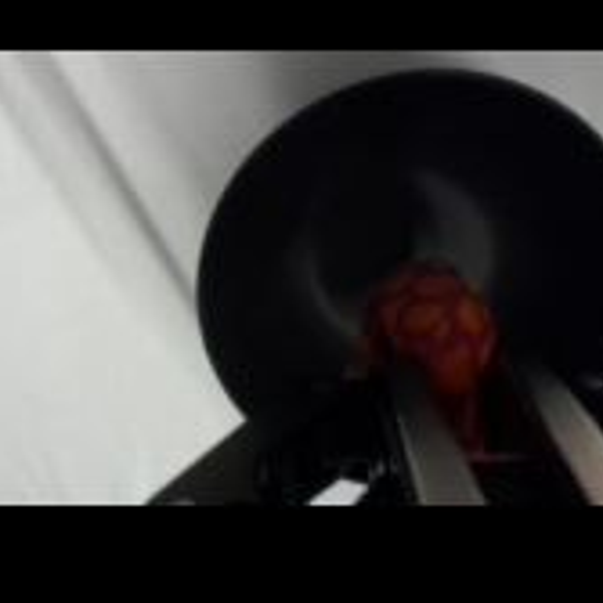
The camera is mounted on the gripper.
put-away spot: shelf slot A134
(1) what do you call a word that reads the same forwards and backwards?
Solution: a palindrome
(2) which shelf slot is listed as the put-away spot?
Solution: shelf slot A134
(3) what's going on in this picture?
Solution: a gripper is at an orange and dark red patterned object over a black bowl on a white cloth.
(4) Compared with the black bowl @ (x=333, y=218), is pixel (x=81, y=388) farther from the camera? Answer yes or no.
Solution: Yes
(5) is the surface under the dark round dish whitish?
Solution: yes, it's whitish
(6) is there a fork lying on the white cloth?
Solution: no, there's no fork on the cloth.
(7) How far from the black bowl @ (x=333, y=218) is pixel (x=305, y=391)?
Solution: 12.7 cm
